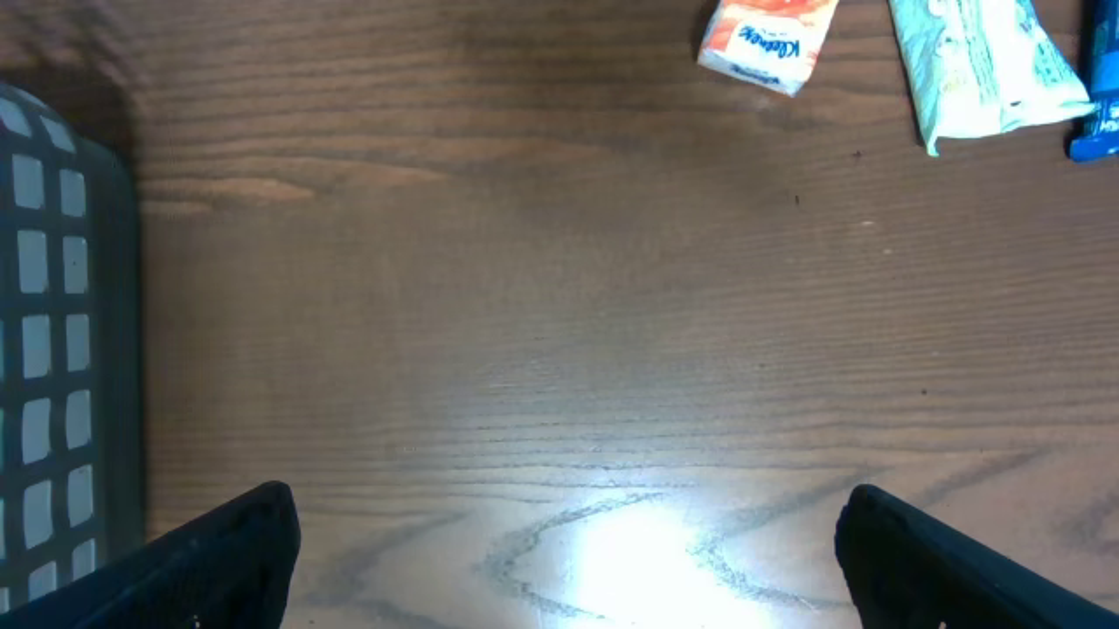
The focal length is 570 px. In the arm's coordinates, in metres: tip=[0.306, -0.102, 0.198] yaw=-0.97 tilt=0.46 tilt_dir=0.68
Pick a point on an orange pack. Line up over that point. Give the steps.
Orange pack: pixel (766, 41)
Going straight down, the gripper lands at: (577, 379)
Offset right in the image ≈ 0.087 m
Offset up in the image ≈ 0.166 m
Image right, in the arm's axes = (cos(yaw), sin(yaw)) = (cos(-0.97), sin(-0.97)) = (0.565, -0.825)
Image up, in the arm's axes = (-sin(yaw), cos(yaw)) = (0.825, 0.565)
Move = offset right · image right + offset up · image up = 0.087 · (0.565, -0.825) + 0.166 · (0.825, 0.565) = (0.186, 0.022) m
Target = tip + move = (0.306, -0.102) + (0.186, 0.022) = (0.492, -0.080) m
Length of the move = √(0.186² + 0.022²) = 0.187 m
Lined up to begin with (within 0.02 m)? 0.187 ≥ 0.02, so no
